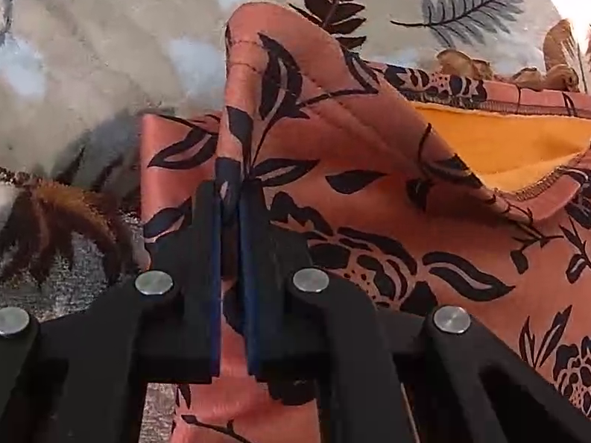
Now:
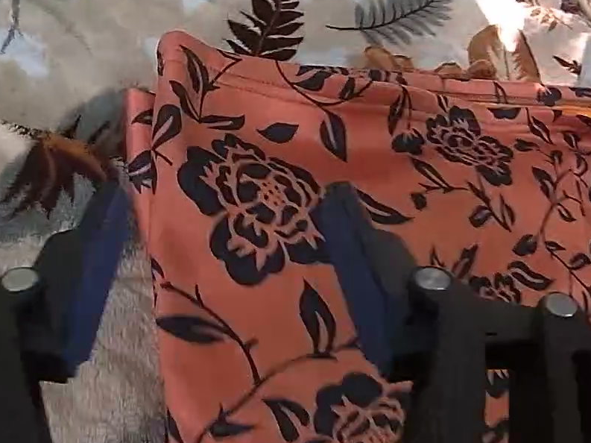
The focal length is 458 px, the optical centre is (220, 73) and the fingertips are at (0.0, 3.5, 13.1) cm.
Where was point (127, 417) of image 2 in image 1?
out of view
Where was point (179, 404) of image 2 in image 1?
out of view
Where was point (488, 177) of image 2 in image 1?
[579, 219]
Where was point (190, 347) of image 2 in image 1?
out of view
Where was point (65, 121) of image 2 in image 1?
[64, 155]
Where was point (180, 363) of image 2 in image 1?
out of view
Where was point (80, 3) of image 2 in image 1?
out of view
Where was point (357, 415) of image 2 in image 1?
out of view
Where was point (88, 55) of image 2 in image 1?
[96, 66]
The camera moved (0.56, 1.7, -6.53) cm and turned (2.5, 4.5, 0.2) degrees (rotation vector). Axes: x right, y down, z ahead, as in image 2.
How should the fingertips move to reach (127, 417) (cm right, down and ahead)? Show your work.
Same point in image 1: out of view, so can't triangulate
Depth by eye ≈ 14.6 cm
Right of the camera ≈ -3.9 cm
Down from the camera ≈ 14.1 cm
From the fingertips = (right, down, depth) - fingertips = (-3.9, 14.1, 14.6) - (0.0, 3.5, 13.1) = (-3.9, 10.6, 1.5) cm
Between the fingers? no
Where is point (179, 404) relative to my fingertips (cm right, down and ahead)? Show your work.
Same point in image 1: out of view, so can't triangulate
Depth by eye ≈ 13.6 cm
Right of the camera ≈ -1.5 cm
Down from the camera ≈ 12.2 cm
From the fingertips = (right, down, depth) - fingertips = (-1.5, 12.2, 13.6) - (0.0, 3.5, 13.1) = (-1.5, 8.7, 0.5) cm
Between the fingers? no
